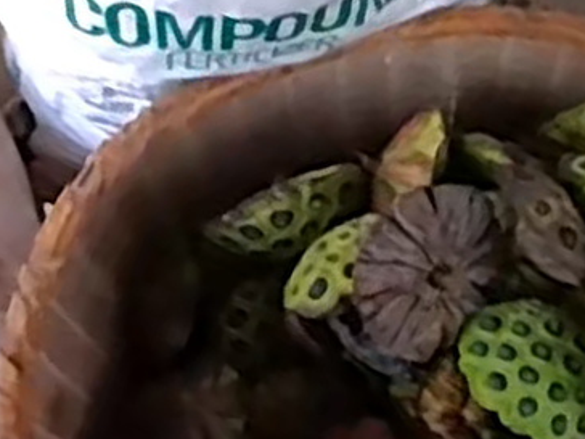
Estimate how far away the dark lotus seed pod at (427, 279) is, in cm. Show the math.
Edge pixels: (468, 185), (376, 368)
Actual size ≈ 13.3 cm
Size in the image = √((468 − 376)² + (368 − 185)²) = 205 px
Focal length ≈ 1170 px
Distance = focal length × actual size / size in the image = 1170 × 13.3 / 205 = 75.9 cm
